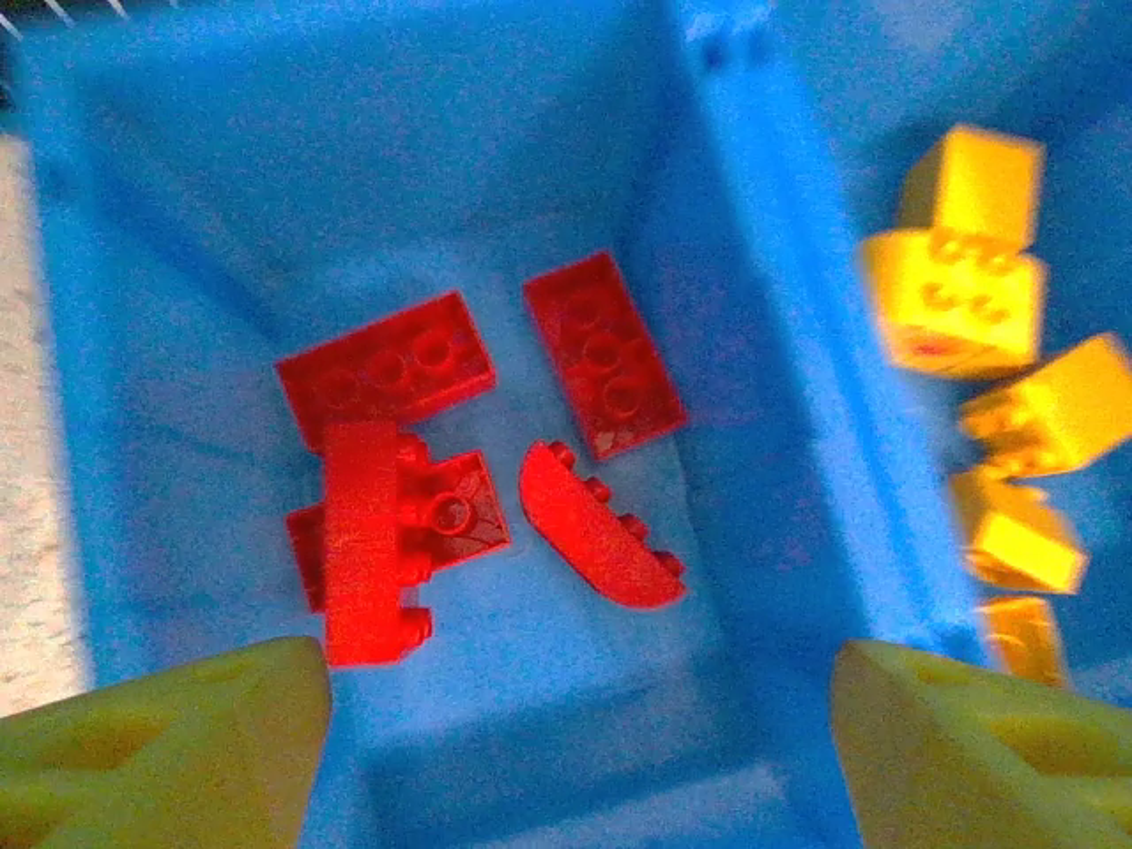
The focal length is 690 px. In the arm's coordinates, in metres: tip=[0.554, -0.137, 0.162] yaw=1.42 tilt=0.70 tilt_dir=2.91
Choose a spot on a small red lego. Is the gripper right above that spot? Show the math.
Small red lego: pixel (418, 361)
Going straight down, the gripper lands at: (546, 619)
Error right in the picture ≈ -0.043 m
Error up in the picture ≈ 0.081 m
Picture right, in the arm's axes = (cos(yaw), sin(yaw)) = (cos(1.42), sin(1.42)) = (0.150, 0.989)
Picture up, in the arm's axes = (-sin(yaw), cos(yaw)) = (-0.989, 0.150)
Move = error right × picture right + error up × picture up = -0.043 × (0.150, 0.989) + 0.081 × (-0.989, 0.150) = (-0.087, -0.030) m
New position = tip + move = (0.554, -0.137) + (-0.087, -0.030) = (0.467, -0.167) m
Distance to move = √((-0.087)² + (-0.030)²) = 0.092 m
Lined up (within 0.02 m)? 0.092 ≥ 0.02, so no
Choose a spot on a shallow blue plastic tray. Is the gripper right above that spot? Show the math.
Shallow blue plastic tray: pixel (266, 177)
Going straight down, the gripper lands at: (546, 619)
Error right in the picture ≈ -0.078 m
Error up in the picture ≈ 0.117 m
Picture right, in the arm's axes = (cos(yaw), sin(yaw)) = (cos(1.42), sin(1.42)) = (0.150, 0.989)
Picture up, in the arm's axes = (-sin(yaw), cos(yaw)) = (-0.989, 0.150)
Move = error right × picture right + error up × picture up = -0.078 × (0.150, 0.989) + 0.117 × (-0.989, 0.150) = (-0.127, -0.060) m
New position = tip + move = (0.554, -0.137) + (-0.127, -0.060) = (0.427, -0.197) m
Distance to move = √((-0.127)² + (-0.060)²) = 0.140 m
Lined up (within 0.02 m)? 0.140 ≥ 0.02, so no
